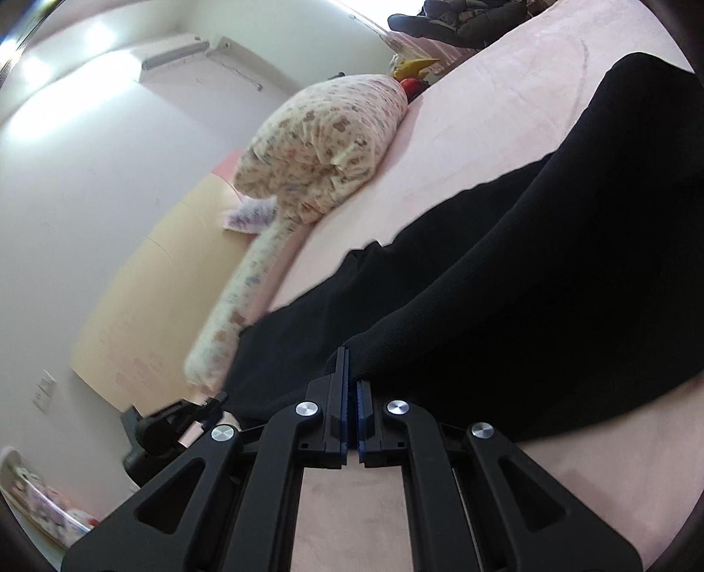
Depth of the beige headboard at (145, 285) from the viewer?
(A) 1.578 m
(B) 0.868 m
(B)
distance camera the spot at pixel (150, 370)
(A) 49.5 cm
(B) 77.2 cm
(B)
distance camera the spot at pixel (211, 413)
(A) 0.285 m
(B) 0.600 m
(A)
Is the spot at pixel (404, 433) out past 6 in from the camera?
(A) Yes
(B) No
(B)
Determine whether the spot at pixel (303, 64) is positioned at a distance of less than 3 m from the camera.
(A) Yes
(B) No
(A)
